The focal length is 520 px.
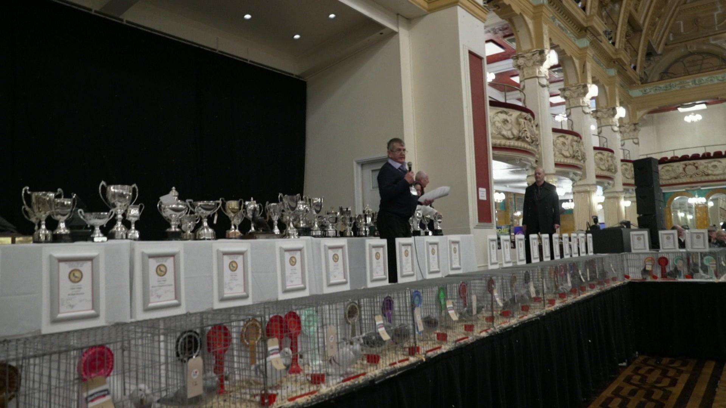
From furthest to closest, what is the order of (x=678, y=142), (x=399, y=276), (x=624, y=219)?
(x=678, y=142)
(x=624, y=219)
(x=399, y=276)

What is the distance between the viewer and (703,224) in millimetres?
19047

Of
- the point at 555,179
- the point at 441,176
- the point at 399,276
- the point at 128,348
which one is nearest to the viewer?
the point at 128,348

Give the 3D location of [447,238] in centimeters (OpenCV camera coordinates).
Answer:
(55, 23, 339)

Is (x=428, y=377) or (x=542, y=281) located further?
(x=542, y=281)

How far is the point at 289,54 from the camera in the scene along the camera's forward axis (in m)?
7.94

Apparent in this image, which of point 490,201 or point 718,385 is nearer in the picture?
point 718,385

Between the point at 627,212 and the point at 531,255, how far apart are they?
15.4 meters

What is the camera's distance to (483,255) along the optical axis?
664 cm

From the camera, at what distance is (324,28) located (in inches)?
284

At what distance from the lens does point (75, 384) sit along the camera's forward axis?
1.28 m

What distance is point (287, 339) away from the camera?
1778 mm

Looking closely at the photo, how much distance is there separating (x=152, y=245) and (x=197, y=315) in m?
0.32

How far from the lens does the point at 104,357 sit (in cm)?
133

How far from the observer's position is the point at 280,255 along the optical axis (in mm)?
2275

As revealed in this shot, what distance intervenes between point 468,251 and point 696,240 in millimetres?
3239

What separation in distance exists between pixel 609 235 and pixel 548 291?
3.31m

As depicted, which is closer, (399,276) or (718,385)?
(399,276)

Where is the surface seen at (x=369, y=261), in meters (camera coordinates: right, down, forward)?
(0.04, 0.30, 2.70)

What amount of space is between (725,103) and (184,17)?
2057 cm

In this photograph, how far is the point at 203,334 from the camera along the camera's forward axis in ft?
4.95

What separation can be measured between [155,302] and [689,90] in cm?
2037

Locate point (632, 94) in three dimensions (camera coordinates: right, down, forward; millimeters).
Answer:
(9658, -3924, 18578)
